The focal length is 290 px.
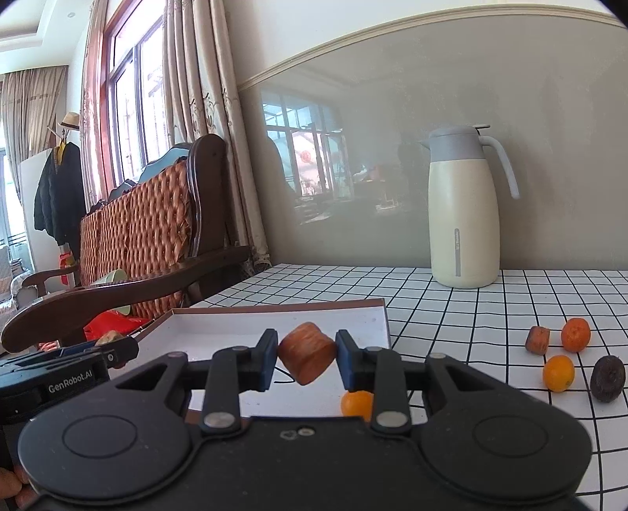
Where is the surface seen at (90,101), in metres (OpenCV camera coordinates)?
(-1.558, -1.189, 1.416)

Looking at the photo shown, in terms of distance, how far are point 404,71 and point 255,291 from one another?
0.583 meters

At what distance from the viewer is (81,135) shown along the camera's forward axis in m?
1.527

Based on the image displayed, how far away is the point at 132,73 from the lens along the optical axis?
1.357 m

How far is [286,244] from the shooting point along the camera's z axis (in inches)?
32.70

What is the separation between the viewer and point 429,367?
8.1cm

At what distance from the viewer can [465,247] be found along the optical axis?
0.424 meters

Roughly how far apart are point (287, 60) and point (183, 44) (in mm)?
435

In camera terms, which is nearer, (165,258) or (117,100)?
(165,258)

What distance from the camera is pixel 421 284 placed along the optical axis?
508mm

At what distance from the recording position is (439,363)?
0.081 m

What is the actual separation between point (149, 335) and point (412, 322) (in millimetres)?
378

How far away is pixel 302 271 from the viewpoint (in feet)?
2.333

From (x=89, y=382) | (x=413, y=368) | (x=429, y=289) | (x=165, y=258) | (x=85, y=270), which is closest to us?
(x=413, y=368)

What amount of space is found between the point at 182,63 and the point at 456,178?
925 mm

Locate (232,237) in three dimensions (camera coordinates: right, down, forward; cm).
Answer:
(-22.2, -8.6, 84.6)

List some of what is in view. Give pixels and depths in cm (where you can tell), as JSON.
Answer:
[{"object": "dark fruit", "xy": [607, 378]}, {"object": "cream thermos jug", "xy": [463, 212], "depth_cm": 41.6}, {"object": "tray", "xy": [236, 326], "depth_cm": 41.7}, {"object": "carrot stub", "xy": [538, 340], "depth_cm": 23.3}]

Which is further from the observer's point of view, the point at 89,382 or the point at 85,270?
the point at 85,270
